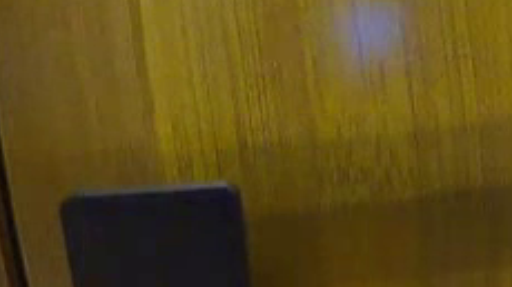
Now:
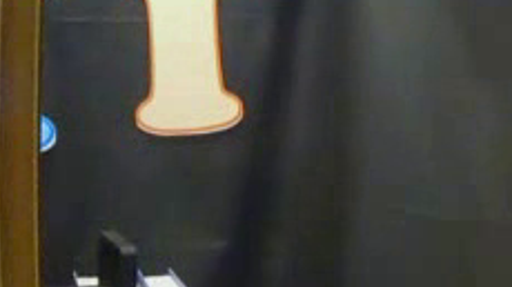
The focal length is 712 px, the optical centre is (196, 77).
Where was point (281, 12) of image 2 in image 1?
out of view
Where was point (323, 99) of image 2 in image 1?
out of view
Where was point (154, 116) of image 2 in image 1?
out of view
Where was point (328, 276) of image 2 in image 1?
out of view
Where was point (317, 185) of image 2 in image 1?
out of view
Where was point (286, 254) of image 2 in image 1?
out of view
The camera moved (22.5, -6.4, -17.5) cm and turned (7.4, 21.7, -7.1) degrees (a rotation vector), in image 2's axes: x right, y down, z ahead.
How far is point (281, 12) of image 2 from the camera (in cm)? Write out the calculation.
In image 1: out of view, so can't triangulate
Estimated depth ≈ 124.5 cm
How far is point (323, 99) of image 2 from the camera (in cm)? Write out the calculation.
In image 1: out of view, so can't triangulate
Estimated depth ≈ 120.8 cm
